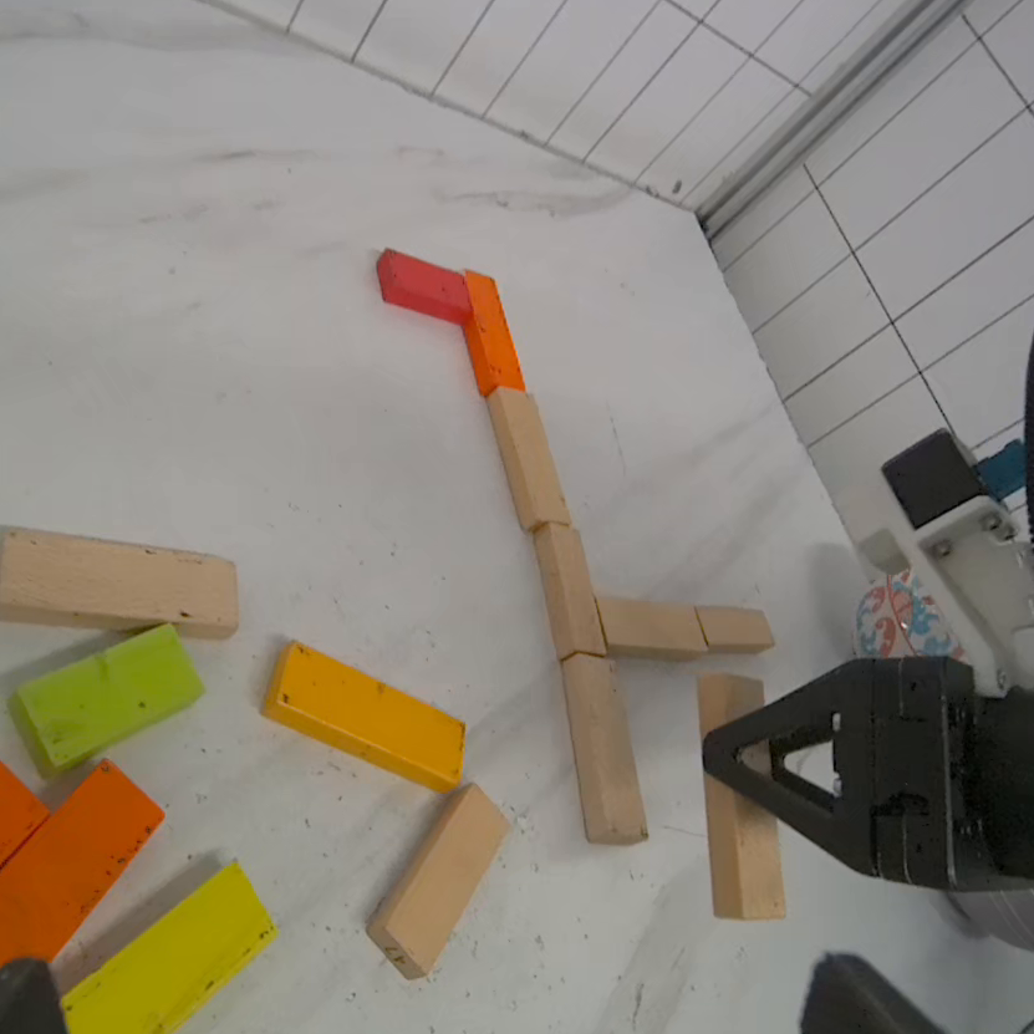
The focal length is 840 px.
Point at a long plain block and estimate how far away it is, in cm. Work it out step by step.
Position in the image: (142, 994)
Edges: (110, 959), (176, 1031)
Size in pixels = √((176 − 110)² + (1031 − 959)²) = 98 px
True size ≈ 2.9 cm
Distance = focal length × true size ÷ size in pixels = 840 × 2.9 ÷ 98 = 24.9 cm
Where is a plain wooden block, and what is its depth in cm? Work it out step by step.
Position in the image: (424, 906)
Edges: (392, 960), (492, 803)
Size in pixels = √((492 − 392)² + (960 − 803)²) = 186 px
True size ≈ 7.6 cm
Distance = focal length × true size ÷ size in pixels = 840 × 7.6 ÷ 186 = 34.3 cm
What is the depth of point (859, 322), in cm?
78.7
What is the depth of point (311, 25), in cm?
59.5
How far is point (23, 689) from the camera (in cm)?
28.4
